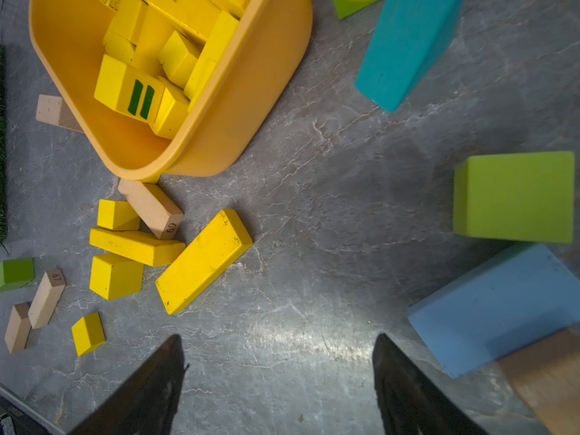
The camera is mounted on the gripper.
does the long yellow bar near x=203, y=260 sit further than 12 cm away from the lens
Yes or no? Yes
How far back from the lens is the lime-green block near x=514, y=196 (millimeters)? 95 mm
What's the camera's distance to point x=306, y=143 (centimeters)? 15.9 cm
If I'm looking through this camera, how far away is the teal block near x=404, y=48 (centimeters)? 11.9 cm
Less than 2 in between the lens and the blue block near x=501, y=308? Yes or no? No
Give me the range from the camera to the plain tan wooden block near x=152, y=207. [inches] 7.8 in
